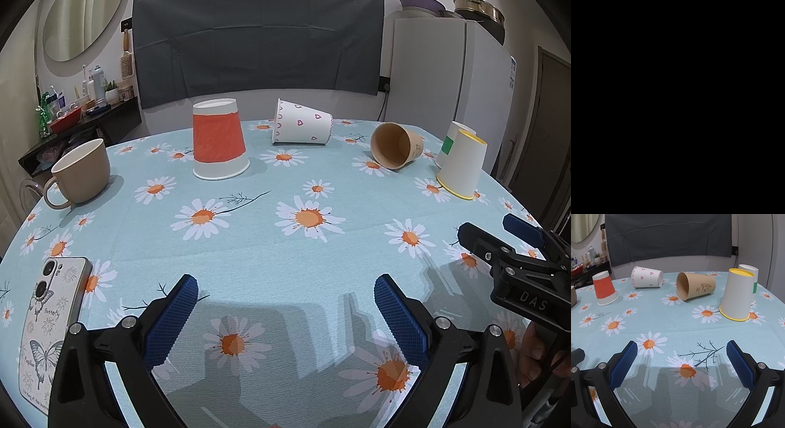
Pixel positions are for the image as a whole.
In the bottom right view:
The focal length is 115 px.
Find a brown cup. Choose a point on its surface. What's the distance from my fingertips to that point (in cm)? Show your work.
Where the fingertips would meet: at (681, 341), depth: about 12.9 cm
Brown cup: at (695, 287), depth: about 25.4 cm
Forward = object depth - fingertip depth = 25.4 - 12.9 = 12.5 cm
Right of the fingertips: about 3.4 cm
Down from the fingertips: about -8.6 cm
Total distance = sqrt(forward^2 + right^2 + down^2) = sqrt(12.5^2 + 3.4^2 + (-8.6)^2) = 15.5 cm
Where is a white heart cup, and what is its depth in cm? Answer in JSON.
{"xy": [647, 277], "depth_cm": 32.9}
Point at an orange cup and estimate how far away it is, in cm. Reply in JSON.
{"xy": [604, 288], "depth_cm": 27.0}
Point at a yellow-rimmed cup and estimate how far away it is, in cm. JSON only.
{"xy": [737, 294], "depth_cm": 19.0}
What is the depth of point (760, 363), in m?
0.063
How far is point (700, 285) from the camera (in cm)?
25.9
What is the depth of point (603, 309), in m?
0.272
